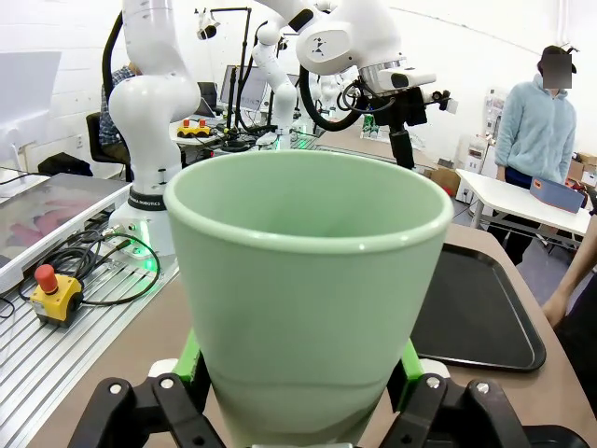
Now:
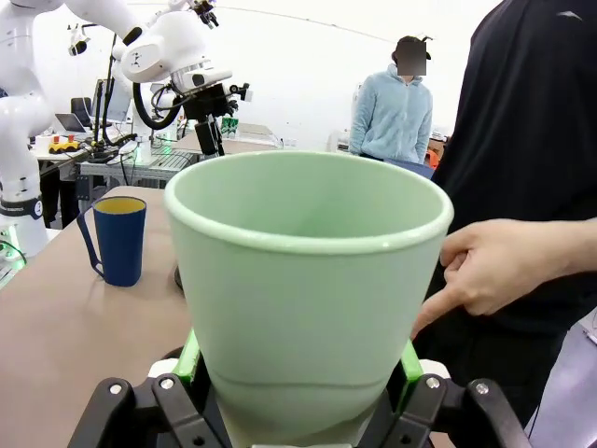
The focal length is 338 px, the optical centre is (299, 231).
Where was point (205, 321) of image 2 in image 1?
on the gripper
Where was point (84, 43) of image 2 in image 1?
[213, 27]
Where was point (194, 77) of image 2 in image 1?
[393, 76]
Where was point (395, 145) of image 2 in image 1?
[542, 161]
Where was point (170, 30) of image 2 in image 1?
[360, 16]
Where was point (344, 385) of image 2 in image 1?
on the gripper
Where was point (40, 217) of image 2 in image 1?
hidden
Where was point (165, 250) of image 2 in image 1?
hidden
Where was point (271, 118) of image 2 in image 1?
hidden
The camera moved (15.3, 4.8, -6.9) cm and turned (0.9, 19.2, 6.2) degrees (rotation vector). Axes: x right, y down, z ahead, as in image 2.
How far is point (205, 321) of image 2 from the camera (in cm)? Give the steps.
Same point in image 1: it moves with the camera, so can't triangulate
Estimated depth ≈ 7.9 cm
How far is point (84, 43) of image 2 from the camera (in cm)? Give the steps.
Same point in image 1: (213, 27)
Lens distortion: too large to triangulate
Estimated depth ≈ 178.5 cm
